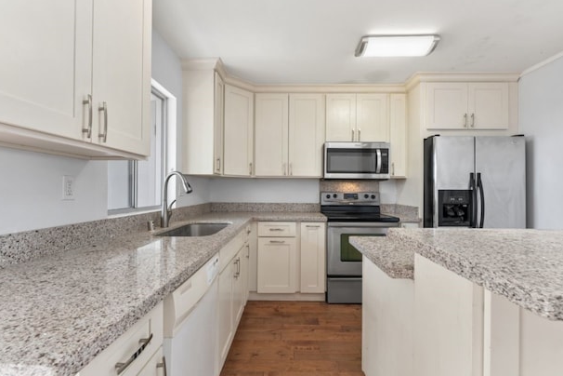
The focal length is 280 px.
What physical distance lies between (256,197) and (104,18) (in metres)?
2.64

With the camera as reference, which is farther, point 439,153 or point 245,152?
point 245,152

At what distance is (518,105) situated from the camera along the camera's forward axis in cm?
282

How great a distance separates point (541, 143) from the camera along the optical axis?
8.41 feet

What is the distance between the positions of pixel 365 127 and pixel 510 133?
4.72 feet

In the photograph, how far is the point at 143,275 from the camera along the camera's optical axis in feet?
3.02

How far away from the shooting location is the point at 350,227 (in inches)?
115

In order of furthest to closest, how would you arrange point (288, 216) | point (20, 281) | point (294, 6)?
point (288, 216) > point (294, 6) > point (20, 281)

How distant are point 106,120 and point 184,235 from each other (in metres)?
1.40

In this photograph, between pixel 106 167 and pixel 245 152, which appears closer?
pixel 106 167

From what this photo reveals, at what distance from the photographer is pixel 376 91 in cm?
323

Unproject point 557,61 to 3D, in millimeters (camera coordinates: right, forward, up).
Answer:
(2399, 2393, 1091)

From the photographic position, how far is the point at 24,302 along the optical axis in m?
0.69

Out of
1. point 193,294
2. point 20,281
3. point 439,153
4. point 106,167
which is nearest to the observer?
point 20,281

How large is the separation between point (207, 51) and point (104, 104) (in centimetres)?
168

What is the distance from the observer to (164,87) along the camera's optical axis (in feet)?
7.55

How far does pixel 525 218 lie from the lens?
2587mm

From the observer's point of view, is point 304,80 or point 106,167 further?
point 304,80

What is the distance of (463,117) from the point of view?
286 cm

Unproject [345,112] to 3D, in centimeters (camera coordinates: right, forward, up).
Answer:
(74, 324, 88)

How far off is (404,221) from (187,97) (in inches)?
99.2

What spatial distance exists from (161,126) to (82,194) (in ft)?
4.28

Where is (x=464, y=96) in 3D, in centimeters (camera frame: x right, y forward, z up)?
(188, 286, 94)
